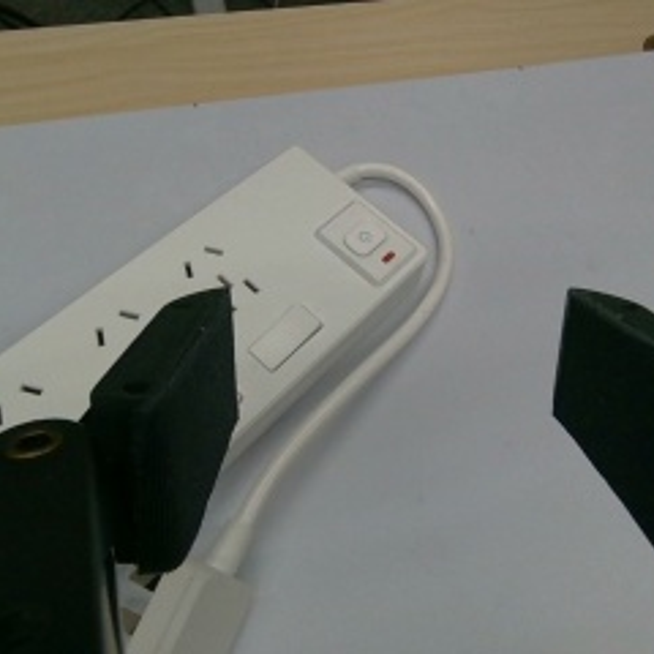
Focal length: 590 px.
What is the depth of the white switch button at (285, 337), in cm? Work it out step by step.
Real size ~ 2.6 cm
Opposite edges: (263, 360), (309, 314)
Apparent size = sqrt((309 - 263)**2 + (360 - 314)**2) = 65 px
Distance = focal length * real size / apparent size = 590 * 2.6 / 65 = 23.6 cm
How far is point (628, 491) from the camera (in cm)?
8.9
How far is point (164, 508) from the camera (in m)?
0.076
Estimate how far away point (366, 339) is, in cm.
26.0
